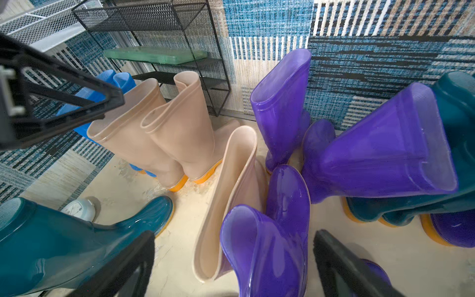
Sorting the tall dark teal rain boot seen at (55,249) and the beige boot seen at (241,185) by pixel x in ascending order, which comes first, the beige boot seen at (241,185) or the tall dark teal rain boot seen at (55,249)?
The tall dark teal rain boot

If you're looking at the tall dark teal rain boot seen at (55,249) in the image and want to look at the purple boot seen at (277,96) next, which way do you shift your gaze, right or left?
Right

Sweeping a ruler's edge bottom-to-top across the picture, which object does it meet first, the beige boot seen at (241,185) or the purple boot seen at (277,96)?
The beige boot

